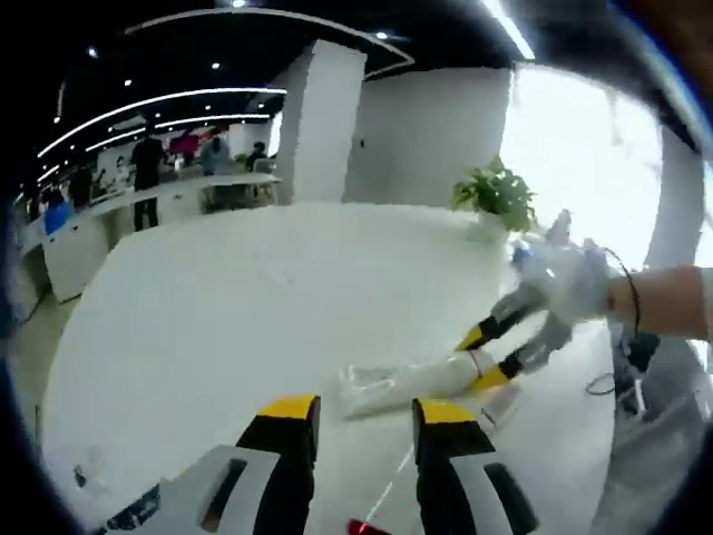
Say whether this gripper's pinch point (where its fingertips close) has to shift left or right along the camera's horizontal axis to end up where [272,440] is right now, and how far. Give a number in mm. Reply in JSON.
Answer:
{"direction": "left", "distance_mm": 31}

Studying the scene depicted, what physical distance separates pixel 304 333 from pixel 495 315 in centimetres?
23.2

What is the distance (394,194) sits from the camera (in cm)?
273.9

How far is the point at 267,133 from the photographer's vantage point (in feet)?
12.651

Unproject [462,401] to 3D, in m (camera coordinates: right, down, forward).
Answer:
(0.105, 0.124, 0.225)

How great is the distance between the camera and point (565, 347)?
335 mm

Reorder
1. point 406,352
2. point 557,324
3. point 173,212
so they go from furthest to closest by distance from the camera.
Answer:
point 173,212
point 406,352
point 557,324

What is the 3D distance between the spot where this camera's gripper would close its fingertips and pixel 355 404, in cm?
9.7

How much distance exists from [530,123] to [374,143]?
6.537 ft

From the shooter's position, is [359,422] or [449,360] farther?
[449,360]

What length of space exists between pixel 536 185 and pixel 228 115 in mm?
5365

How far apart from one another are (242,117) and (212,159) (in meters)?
1.837

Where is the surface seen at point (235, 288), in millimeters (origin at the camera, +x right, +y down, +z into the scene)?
(-218, -3, 345)

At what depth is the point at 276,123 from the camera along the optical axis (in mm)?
3759

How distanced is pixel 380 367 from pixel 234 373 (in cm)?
16.3

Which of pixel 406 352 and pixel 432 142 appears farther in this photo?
pixel 432 142

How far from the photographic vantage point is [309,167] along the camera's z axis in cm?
223.2

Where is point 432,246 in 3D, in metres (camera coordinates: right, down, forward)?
(0.193, -0.128, 0.679)

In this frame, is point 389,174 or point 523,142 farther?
point 389,174

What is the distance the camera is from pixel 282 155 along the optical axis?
2.261m

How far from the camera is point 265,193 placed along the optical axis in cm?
240.0

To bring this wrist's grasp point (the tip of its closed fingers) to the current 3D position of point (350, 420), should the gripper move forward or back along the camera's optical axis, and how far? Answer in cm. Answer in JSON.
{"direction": "forward", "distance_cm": 7.0}

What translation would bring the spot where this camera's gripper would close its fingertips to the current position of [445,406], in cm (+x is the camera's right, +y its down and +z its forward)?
(3.8, 0.4, -2.8)

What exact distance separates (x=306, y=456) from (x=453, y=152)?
2.646m

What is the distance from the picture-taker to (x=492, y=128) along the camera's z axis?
1.663m

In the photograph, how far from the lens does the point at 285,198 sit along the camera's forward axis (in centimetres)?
238.8

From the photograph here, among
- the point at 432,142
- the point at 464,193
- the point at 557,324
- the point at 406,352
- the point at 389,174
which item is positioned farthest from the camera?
the point at 389,174
